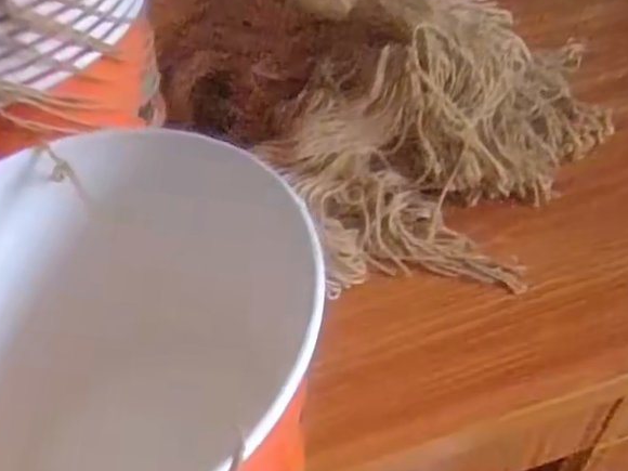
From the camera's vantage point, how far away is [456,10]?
16.12 inches

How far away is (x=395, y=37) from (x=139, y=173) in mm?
156

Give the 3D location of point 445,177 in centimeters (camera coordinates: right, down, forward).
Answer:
(7.4, -3.3, 39.4)

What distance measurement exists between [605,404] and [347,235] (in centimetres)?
21.7

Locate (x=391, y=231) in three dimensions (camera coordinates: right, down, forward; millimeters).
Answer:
(43, -2, 389)

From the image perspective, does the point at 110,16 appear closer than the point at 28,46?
No

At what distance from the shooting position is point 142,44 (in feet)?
1.20

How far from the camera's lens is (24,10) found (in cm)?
27.6

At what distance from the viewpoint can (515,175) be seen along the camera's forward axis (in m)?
0.41

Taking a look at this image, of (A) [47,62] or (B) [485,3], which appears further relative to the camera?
(B) [485,3]

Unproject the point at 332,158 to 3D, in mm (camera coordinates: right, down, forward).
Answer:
(10, -41, 377)

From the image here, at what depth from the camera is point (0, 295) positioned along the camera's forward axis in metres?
0.28

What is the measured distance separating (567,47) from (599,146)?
98 mm

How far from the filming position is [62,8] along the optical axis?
28.8 centimetres

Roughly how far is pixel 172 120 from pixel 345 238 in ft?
0.48

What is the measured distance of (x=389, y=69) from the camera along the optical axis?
1.202 feet

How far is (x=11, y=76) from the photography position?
28.8 cm

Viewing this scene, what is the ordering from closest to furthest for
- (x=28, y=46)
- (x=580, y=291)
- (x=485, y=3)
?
1. (x=28, y=46)
2. (x=580, y=291)
3. (x=485, y=3)

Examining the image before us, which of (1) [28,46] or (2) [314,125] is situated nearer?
(1) [28,46]

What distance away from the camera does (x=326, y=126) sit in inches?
14.71

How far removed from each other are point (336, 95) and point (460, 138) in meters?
0.07

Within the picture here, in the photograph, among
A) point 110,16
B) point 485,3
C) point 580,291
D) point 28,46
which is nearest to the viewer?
point 28,46
